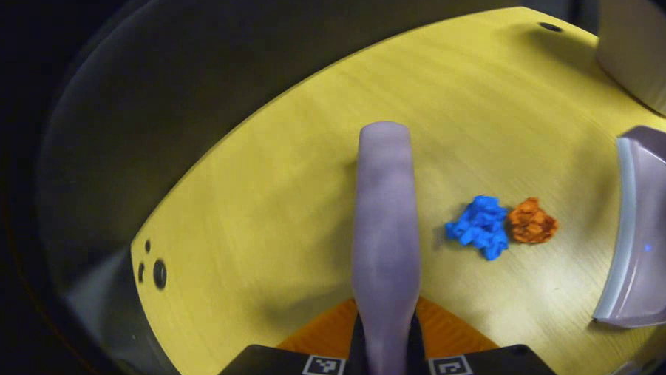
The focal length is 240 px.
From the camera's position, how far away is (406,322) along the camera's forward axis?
0.088 metres

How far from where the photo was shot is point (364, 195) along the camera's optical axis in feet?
0.399

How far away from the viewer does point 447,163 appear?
16.3cm

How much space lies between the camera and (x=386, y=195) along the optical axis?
0.377 feet

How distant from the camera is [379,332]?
0.087 metres

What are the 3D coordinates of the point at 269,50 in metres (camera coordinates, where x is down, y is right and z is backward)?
(-0.184, -0.087, -0.235)

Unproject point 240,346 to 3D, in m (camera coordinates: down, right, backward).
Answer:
(0.163, -0.098, -0.161)

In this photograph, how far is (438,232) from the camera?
0.145 meters

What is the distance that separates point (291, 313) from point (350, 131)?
183 mm

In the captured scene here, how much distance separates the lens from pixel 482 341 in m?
0.065

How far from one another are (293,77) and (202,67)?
0.417 feet

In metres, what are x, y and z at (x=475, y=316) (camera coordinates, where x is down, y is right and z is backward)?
(0.097, 0.088, -0.112)

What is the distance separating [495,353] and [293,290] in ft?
0.482

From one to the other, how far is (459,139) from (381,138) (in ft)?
0.263

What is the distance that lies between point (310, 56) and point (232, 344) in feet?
1.245

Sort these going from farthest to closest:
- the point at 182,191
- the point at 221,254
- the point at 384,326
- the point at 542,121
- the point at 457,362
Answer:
1. the point at 182,191
2. the point at 221,254
3. the point at 542,121
4. the point at 384,326
5. the point at 457,362

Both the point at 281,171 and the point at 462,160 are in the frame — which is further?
the point at 281,171

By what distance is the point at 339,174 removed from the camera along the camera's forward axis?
0.632 ft

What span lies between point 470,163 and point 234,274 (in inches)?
9.05

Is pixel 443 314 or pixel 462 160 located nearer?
pixel 443 314

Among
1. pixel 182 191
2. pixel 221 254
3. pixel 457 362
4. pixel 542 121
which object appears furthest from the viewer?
pixel 182 191

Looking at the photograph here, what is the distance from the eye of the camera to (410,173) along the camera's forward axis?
0.405 ft

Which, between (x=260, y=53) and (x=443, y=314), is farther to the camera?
(x=260, y=53)
